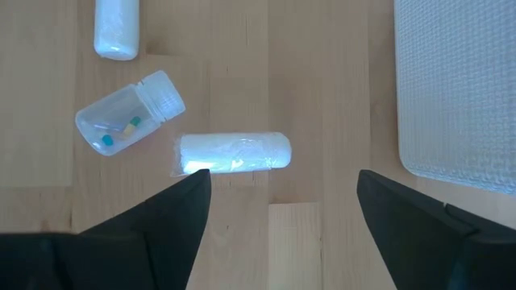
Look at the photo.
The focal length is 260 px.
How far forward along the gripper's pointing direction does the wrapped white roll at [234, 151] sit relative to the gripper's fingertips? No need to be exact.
7cm

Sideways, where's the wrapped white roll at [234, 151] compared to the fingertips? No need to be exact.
3cm left

